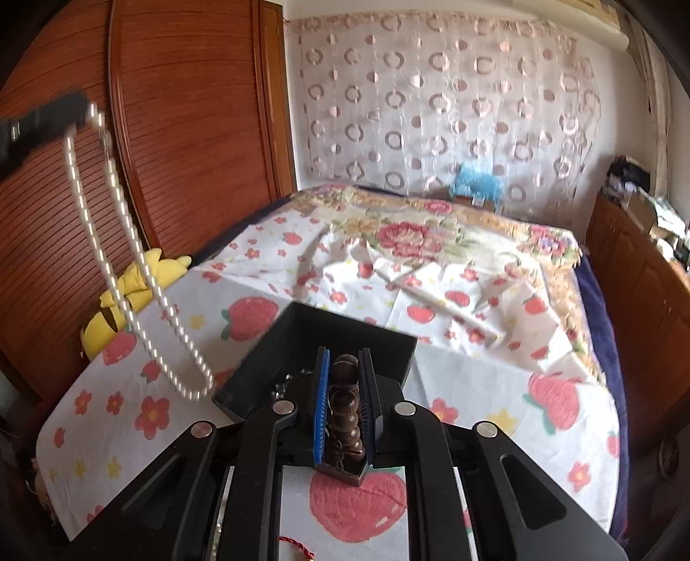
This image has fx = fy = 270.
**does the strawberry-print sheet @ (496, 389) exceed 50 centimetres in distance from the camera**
no

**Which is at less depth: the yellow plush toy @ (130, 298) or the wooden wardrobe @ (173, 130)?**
the yellow plush toy

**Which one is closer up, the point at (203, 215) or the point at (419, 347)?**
the point at (419, 347)

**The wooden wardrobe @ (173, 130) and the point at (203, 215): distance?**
37.9 centimetres

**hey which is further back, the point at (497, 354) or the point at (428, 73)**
the point at (428, 73)

